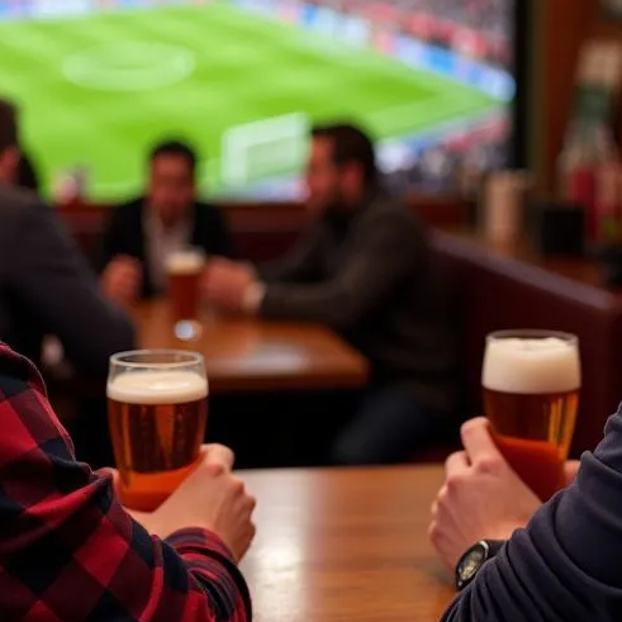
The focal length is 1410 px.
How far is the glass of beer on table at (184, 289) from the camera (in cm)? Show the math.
Edge pixels: (184, 250), (184, 341)
Physical size ≈ 25.6 cm
Apparent size = 341 - 250 = 91 px
Depth = focal length * physical size / apparent size = 1410 * 25.6 / 91 = 396.7 cm
